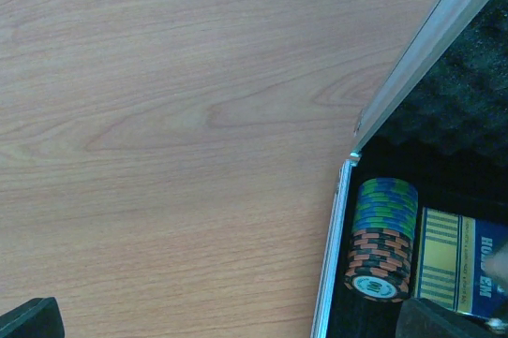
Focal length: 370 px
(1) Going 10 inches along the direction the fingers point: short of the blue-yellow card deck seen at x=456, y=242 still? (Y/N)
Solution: N
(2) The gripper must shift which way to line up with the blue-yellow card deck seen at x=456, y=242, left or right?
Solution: Right
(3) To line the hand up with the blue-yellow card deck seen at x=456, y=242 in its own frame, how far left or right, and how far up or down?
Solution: Right by 5.9 inches, down by 2.5 inches
